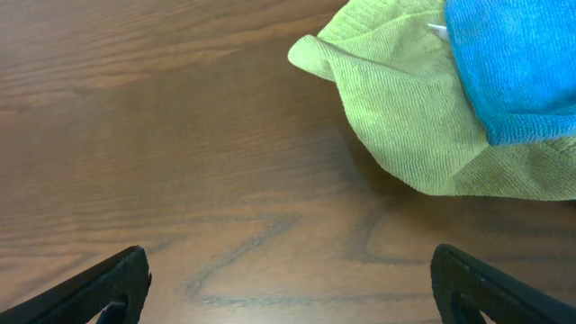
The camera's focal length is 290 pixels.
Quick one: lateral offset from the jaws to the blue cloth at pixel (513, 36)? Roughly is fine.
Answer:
15cm right
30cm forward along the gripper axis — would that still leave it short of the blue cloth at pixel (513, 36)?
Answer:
no
